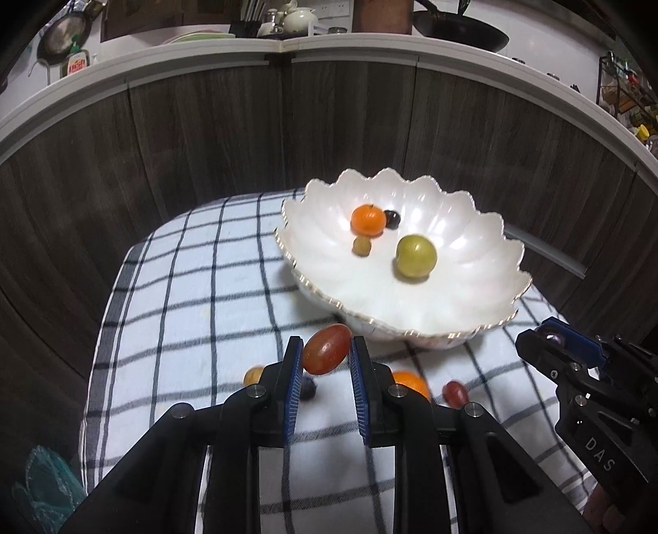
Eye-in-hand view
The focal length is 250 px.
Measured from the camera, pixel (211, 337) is 221 mm away.
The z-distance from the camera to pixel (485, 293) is 241 mm.
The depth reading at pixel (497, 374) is 191 mm.
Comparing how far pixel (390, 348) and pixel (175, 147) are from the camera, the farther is pixel (175, 147).
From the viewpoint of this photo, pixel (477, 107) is 370 mm away.
